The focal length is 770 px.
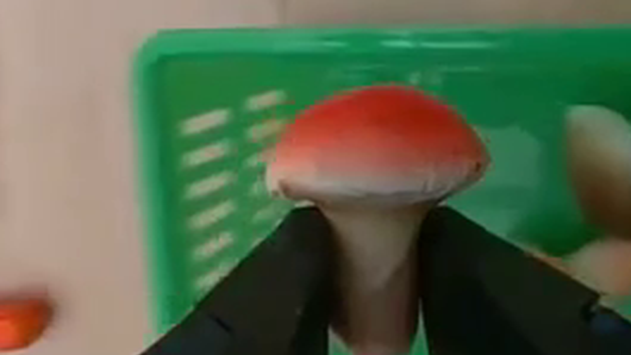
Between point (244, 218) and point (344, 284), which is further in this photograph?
point (244, 218)

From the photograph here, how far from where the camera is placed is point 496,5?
178 mm

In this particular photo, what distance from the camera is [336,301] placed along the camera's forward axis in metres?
0.099

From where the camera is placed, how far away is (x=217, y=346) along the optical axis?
68 millimetres

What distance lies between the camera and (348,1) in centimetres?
18.8

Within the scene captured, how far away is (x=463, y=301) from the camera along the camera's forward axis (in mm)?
85

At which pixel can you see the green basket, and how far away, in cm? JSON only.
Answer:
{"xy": [227, 139], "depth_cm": 17.1}

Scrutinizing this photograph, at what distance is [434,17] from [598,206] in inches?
2.25

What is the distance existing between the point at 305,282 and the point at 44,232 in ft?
0.565

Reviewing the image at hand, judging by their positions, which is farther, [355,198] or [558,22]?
[558,22]

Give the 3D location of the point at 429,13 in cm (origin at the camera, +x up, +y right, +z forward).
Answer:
(3.9, 2.7, 18.3)

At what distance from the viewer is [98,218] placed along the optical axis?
227mm

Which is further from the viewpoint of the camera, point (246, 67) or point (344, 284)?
point (246, 67)

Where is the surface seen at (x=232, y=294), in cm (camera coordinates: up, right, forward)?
(-1.2, -0.8, 7.9)

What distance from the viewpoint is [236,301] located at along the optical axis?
0.253ft

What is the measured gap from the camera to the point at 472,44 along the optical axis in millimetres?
126

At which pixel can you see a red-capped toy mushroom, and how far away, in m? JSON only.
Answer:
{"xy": [372, 151], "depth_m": 0.091}

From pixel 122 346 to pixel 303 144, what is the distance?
163 mm

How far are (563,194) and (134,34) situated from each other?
0.118 m
